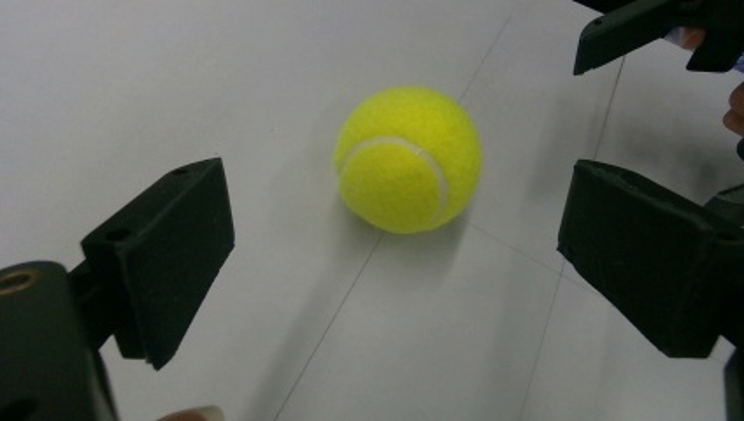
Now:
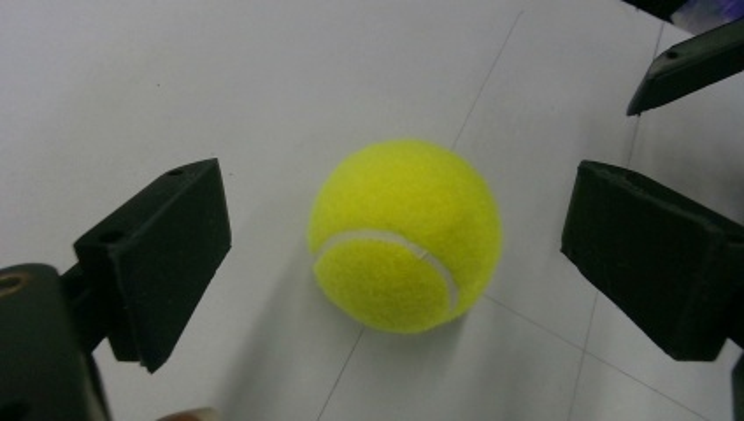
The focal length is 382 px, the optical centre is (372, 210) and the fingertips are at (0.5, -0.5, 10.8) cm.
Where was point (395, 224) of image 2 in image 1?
[399, 131]
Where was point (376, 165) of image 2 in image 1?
[386, 97]
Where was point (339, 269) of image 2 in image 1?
[359, 168]
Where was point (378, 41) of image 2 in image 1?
[388, 36]
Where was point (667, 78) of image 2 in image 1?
[595, 39]
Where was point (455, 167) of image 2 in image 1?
[444, 99]
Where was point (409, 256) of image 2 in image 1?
[410, 153]
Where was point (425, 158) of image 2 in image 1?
[423, 92]
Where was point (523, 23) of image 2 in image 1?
[511, 25]
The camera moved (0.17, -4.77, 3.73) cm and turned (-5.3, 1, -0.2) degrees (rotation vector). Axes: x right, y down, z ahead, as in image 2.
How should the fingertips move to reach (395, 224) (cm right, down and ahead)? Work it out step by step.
Match in image 1: (399, 131)
Lens distortion: small
With the camera's turn undone = (399, 131) rotated by (5.3, -1, 0.2) degrees = (393, 94)
Disparity in y = 94 - 224 = -130 px
Pixels from centre = 94 - 210 = -116 px
Depth = (focal length · move down - pixels from centre · move ahead) / disparity = (382 · (-4.77) - (-116) · 3.73) / (-130) = (-1822.14 - (-432.68)) / (-130) = -1389.46 / (-130) = 10.7 cm
Right of the camera = (x - centre x) · depth / focal length = (395 - 372) · 10.7 / 382 = 0.6 cm
Down from the camera = (y - centre y) · depth / focal length = (224 - 210) · 10.7 / 382 = 0.4 cm
From the fingertips = (right, down, depth) - fingertips = (0.6, 0.4, 10.7) - (0.5, -0.5, 10.8) = (0.1, 0.9, -0.1) cm
Would closing now pinch that exact spot? yes
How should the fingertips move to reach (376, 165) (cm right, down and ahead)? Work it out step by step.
Match in image 1: (386, 97)
Lens distortion: small
With the camera's turn undone = (386, 97) rotated by (5.3, -1, 0.2) degrees = (380, 57)
Disparity in y = 57 - 165 = -108 px
Pixels from centre = 57 - 210 = -153 px
Depth = (focal length · move down - pixels from centre · move ahead) / disparity = (382 · (-4.77) - (-153) · 3.73) / (-108) = (-1822.14 - (-570.69)) / (-108) = -1251.45 / (-108) = 11.6 cm
Right of the camera = (x - centre x) · depth / focal length = (376 - 372) · 11.6 / 382 = 0.1 cm
Down from the camera = (y - centre y) · depth / focal length = (165 - 210) · 11.6 / 382 = -1.4 cm
From the fingertips = (right, down, depth) - fingertips = (0.1, -1.4, 11.6) - (0.5, -0.5, 10.8) = (-0.4, -0.9, 0.8) cm
Would closing now pinch that exact spot? maybe
